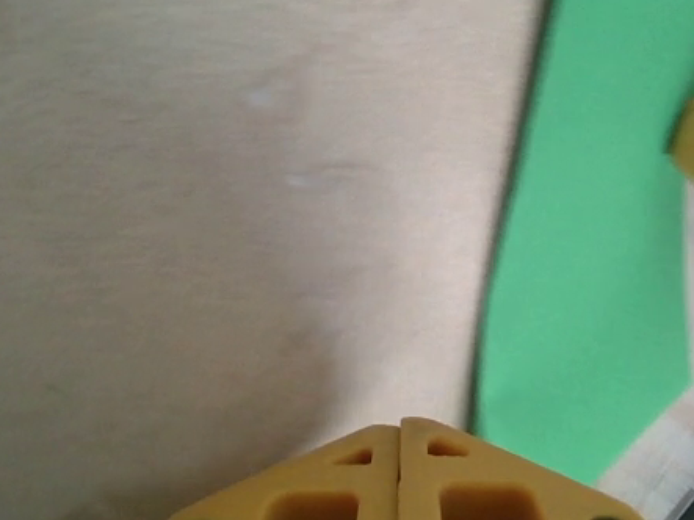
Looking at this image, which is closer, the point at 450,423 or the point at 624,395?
the point at 450,423

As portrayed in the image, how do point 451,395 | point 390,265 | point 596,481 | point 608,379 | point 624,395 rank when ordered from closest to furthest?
point 390,265 → point 451,395 → point 608,379 → point 624,395 → point 596,481

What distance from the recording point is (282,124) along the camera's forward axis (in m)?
0.068

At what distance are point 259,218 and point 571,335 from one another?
11.2 cm

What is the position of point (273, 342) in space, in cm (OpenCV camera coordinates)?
(-1.0, 1.1, 8.2)

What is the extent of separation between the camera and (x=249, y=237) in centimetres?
7.2

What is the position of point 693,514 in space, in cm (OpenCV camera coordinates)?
(30.4, 22.3, 52.4)

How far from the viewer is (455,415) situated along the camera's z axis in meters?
0.129

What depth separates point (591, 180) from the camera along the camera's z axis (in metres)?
0.129

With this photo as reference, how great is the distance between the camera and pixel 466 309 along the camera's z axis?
11.4 cm

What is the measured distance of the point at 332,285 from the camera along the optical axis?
0.085m

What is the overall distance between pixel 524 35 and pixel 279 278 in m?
0.053

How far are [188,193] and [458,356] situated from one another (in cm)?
7.2

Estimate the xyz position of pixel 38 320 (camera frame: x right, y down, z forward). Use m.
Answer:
(-0.029, 0.006, 0.059)

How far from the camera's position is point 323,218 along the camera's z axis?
7.9 centimetres

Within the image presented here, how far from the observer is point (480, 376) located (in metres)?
0.130

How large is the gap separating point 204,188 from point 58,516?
4.0cm

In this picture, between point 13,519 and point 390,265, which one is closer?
point 13,519

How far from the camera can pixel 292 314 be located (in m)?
0.082

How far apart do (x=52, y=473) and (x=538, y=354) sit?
0.111 m

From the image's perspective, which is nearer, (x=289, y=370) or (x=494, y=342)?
(x=289, y=370)

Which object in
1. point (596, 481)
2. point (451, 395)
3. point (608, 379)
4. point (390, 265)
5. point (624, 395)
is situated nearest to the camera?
point (390, 265)
